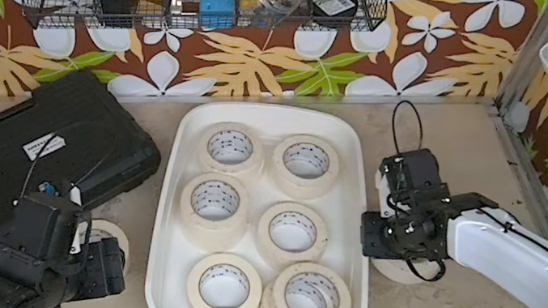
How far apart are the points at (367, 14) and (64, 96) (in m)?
0.585
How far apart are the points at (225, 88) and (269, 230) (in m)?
0.382
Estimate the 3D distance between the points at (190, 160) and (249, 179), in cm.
12.7
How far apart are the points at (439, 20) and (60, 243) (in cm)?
87.4
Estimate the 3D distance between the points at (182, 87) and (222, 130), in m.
0.213
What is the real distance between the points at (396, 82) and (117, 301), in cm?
73.7
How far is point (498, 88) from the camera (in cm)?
125.6
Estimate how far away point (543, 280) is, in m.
0.530
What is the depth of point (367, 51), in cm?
118.7
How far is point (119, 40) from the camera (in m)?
1.165
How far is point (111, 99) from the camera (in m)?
1.143
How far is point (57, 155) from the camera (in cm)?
106.0
